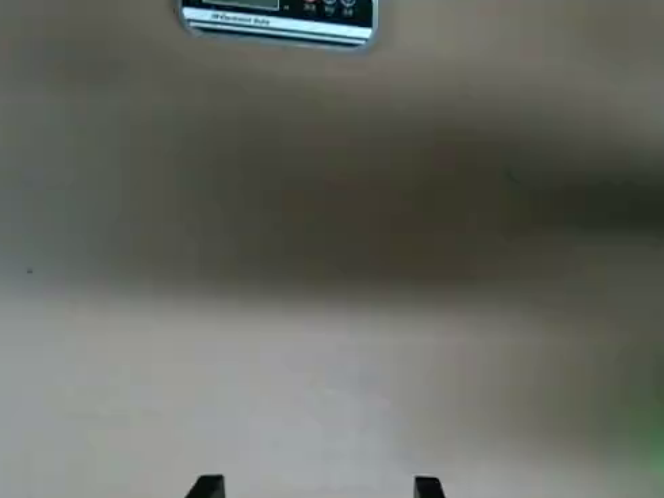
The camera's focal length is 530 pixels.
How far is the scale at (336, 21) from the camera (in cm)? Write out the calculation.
True span ≈ 14.4 cm
Opposite edges: (183, 21), (376, 21)
Apparent span = 376 - 183 = 193 px
Depth = focal length * true span / apparent span = 530 * 14.4 / 193 = 39.5 cm
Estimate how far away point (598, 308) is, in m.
0.495
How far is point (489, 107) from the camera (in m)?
0.451
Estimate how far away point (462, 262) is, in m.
0.462
